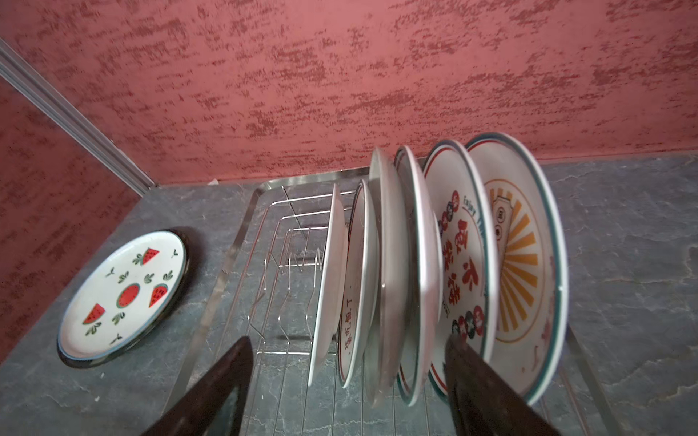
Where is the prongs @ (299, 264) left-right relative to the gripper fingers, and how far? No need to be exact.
3 inches to the left
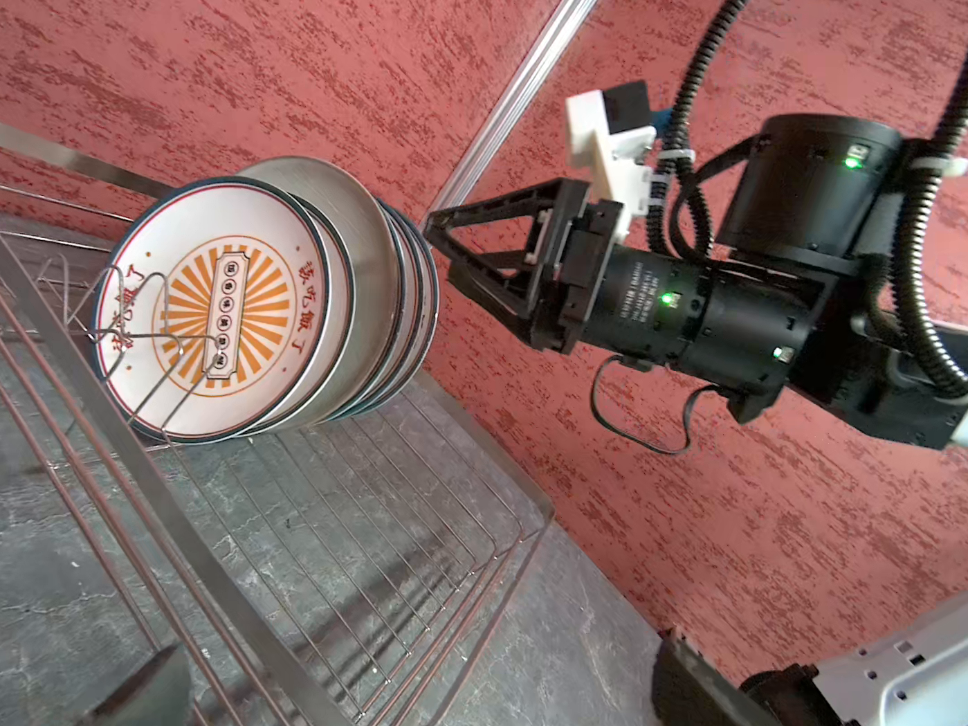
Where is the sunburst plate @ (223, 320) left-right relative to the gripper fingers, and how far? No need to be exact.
5 inches to the left
